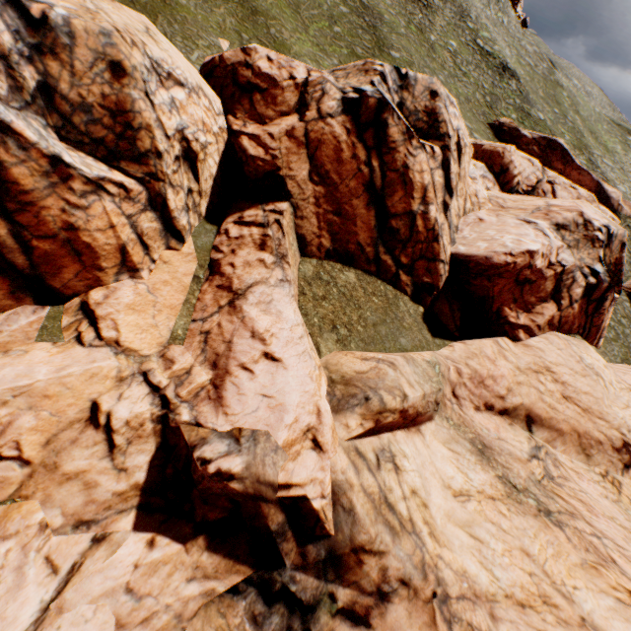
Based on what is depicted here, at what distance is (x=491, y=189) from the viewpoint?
2662 centimetres

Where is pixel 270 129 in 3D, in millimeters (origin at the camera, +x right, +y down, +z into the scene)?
(-2193, -9084, 15422)

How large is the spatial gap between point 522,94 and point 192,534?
56570 mm

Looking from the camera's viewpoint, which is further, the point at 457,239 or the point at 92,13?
the point at 457,239

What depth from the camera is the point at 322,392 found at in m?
11.6

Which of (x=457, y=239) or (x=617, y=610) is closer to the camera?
(x=617, y=610)

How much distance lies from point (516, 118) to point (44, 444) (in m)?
52.0

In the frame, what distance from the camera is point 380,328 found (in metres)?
16.2

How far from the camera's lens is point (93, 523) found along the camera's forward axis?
343 inches

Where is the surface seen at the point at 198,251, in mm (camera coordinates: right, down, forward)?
(-5358, -2916, 14469)

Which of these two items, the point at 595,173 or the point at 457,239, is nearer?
the point at 457,239

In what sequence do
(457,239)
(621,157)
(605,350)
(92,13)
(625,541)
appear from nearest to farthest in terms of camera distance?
(92,13)
(625,541)
(457,239)
(605,350)
(621,157)

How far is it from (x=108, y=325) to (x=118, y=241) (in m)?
3.09

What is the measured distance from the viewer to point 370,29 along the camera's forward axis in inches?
1272

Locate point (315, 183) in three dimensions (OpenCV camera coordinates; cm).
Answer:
(-3, -668, 1602)

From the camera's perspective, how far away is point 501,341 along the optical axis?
18062 millimetres

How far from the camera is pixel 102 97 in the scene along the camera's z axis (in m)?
10.5

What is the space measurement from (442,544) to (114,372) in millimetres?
12186

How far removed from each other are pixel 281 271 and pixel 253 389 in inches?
229

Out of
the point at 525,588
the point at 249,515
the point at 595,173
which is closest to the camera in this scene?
the point at 249,515

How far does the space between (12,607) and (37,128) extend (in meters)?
12.5

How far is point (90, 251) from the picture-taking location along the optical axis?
36.0 ft

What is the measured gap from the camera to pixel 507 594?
962cm
